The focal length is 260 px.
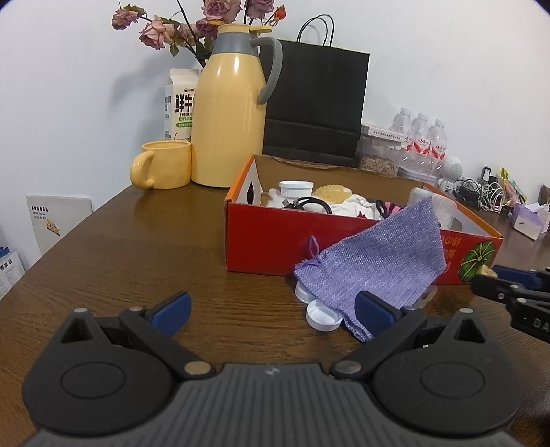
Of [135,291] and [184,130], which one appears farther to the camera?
[184,130]

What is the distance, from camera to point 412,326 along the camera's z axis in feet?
0.26

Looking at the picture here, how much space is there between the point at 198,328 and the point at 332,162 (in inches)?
19.86

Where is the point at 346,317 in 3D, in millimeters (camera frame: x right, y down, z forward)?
(56, 67, 184)

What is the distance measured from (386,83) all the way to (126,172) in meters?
0.82

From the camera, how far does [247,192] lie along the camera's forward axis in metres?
0.30

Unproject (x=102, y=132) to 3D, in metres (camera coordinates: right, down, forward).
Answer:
(-0.539, -0.307, 0.638)

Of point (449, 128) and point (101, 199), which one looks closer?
point (449, 128)

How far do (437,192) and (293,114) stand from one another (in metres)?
0.35

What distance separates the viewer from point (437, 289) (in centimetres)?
22.8

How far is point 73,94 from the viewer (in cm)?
56.8

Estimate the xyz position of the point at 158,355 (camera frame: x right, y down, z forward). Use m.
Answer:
(-0.034, 0.037, 0.064)

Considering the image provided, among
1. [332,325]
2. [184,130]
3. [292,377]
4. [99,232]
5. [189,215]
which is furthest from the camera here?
[184,130]

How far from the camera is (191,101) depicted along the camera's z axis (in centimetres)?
47.0

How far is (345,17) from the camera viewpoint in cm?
50.3

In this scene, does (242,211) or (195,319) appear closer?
(195,319)

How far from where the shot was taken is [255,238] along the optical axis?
22.1cm

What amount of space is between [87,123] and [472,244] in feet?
3.22

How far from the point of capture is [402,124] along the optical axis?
2.026 ft

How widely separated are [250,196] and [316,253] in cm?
13.3

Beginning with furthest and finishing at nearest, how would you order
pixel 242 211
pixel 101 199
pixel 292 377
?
pixel 101 199, pixel 242 211, pixel 292 377

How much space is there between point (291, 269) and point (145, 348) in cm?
17.6

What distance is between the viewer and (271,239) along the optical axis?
0.22 metres
